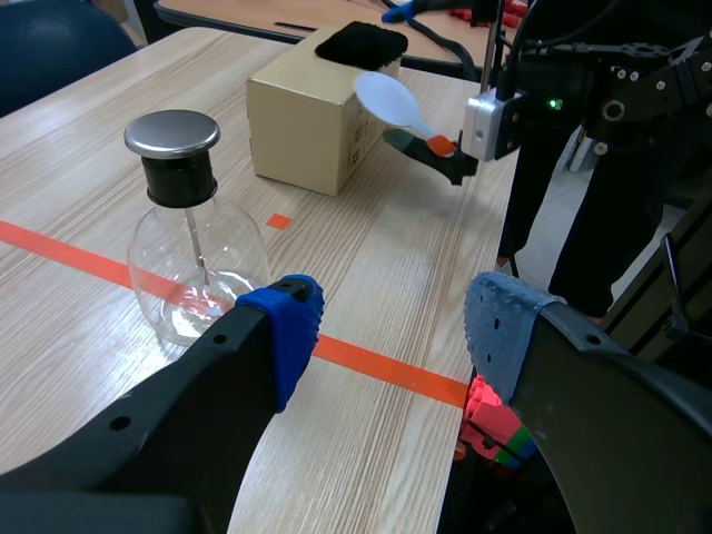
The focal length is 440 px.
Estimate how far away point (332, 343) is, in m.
0.332
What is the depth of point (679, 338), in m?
0.168
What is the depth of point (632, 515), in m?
0.080
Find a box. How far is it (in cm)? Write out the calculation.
Position in the image: (313, 132)
Edge pixels: (274, 60), (343, 183)
Size in pixels = √((343 − 274)² + (183 − 60)²) = 141 px
Physical size ≈ 13.6 cm
Depth = focal length × physical size / size in pixels = 440 × 13.6 / 141 = 42.4 cm
